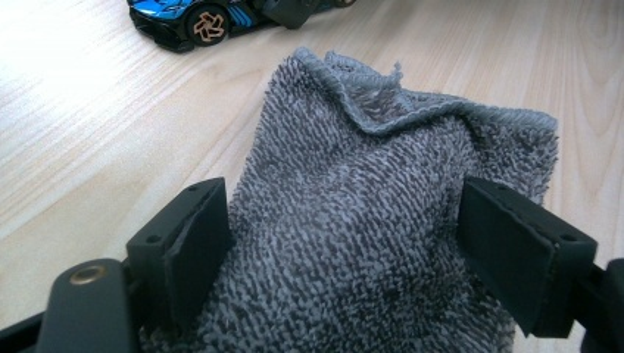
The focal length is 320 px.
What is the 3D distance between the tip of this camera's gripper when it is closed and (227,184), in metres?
0.05

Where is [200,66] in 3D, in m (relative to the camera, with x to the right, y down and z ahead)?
(-0.059, -0.058, 0.167)

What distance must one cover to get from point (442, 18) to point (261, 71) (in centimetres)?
12.8

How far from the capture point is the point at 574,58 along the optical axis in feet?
0.65

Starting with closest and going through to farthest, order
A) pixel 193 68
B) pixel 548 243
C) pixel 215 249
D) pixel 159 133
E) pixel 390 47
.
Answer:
pixel 548 243 → pixel 215 249 → pixel 159 133 → pixel 193 68 → pixel 390 47

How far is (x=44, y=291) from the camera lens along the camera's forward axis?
0.11 meters

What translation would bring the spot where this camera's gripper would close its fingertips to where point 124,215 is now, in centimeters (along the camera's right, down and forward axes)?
(-8.2, 0.8, 0.9)

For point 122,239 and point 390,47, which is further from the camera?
point 390,47

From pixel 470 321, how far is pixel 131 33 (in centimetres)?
20.8

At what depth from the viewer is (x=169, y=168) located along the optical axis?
0.14 m

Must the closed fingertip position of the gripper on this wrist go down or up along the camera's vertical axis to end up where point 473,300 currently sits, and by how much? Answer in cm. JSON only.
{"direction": "down", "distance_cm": 2.7}

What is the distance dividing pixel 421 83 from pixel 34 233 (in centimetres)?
18.6

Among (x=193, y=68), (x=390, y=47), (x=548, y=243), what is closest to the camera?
(x=548, y=243)

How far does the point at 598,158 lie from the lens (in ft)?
0.51

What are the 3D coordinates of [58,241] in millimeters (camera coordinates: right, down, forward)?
(-93, 24, 116)

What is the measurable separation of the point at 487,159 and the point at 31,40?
0.746 feet

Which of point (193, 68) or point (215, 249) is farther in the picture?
point (193, 68)

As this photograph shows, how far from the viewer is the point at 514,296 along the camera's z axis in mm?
70

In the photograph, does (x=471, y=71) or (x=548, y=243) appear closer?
(x=548, y=243)

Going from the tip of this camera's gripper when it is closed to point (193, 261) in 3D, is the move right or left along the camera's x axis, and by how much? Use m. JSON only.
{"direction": "left", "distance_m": 0.036}

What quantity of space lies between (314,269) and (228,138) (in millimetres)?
85

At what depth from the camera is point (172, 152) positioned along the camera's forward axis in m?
0.14

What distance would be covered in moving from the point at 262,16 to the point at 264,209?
13.3cm

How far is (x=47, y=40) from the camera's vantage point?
0.17 metres

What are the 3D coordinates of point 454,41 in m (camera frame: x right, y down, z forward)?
(0.087, -0.083, 0.195)

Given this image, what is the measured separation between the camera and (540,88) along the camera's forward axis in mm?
179

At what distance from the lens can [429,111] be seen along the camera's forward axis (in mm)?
114
